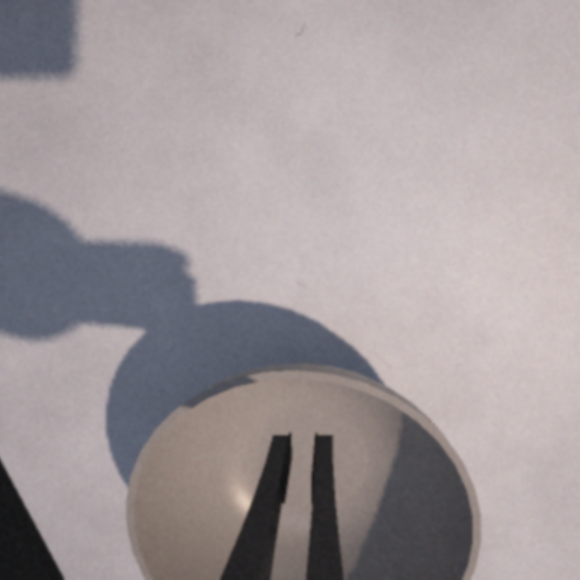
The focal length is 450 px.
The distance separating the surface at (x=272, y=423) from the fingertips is 7.1 centimetres.
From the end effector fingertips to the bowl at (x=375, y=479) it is 8.7 centimetres.
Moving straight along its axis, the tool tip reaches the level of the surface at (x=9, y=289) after 7.1 centimetres.
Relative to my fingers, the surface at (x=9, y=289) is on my left.
